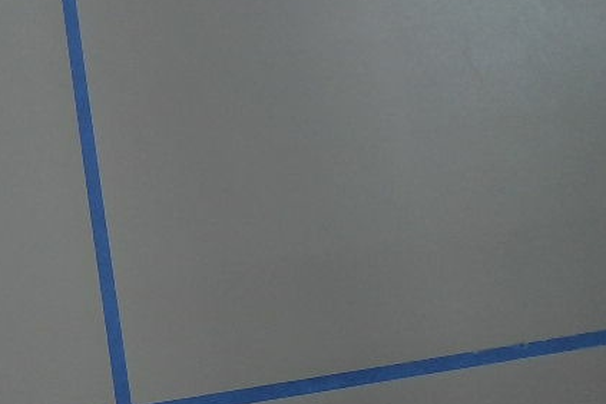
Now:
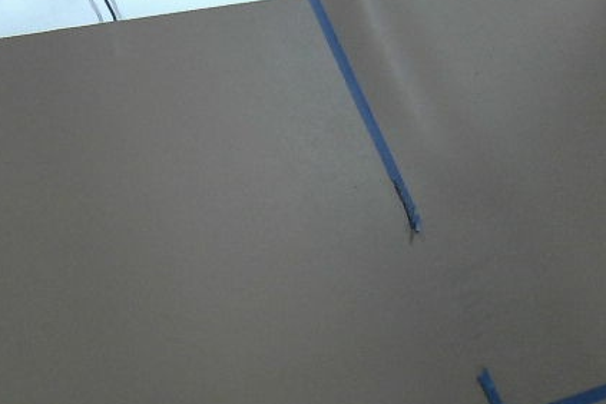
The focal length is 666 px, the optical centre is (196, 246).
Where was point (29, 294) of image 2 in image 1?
[236, 135]
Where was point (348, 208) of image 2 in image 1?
[576, 72]
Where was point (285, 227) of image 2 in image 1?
[504, 87]
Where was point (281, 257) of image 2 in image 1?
[496, 119]
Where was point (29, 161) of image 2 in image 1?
out of view
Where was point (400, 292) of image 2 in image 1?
out of view
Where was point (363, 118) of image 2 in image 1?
out of view
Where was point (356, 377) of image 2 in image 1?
[561, 250]
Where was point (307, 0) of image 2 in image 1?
out of view
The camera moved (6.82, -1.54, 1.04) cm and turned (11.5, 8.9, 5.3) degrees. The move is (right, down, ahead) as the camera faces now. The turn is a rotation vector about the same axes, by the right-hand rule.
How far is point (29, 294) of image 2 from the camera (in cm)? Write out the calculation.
In image 1: (236, 135)
Lens distortion: small
With the camera's turn undone = (236, 135) rotated by (-11.5, -8.9, -5.3) degrees = (128, 271)
Disparity in x = 128 - 29 = 99 px
Pixels from centre = 128 - 196 = -68 px
Depth = (focal length * move right - pixels from centre * move ahead) / disparity = (666 * 6.82 - (-68) * 1.04) / 99 = (4542.12 - (-70.72)) / 99 = 4612.84 / 99 = 46.6 cm
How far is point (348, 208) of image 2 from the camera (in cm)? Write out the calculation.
In image 1: (576, 72)
Lens distortion: small
With the camera's turn undone = (576, 72) rotated by (-11.5, -8.9, -5.3) degrees = (429, 190)
Disparity in x = 429 - 348 = 81 px
Pixels from centre = 429 - 196 = 233 px
Depth = (focal length * move right - pixels from centre * move ahead) / disparity = (666 * 6.82 - 233 * 1.04) / 81 = (4542.12 - 242.32) / 81 = 4299.8 / 81 = 53.1 cm
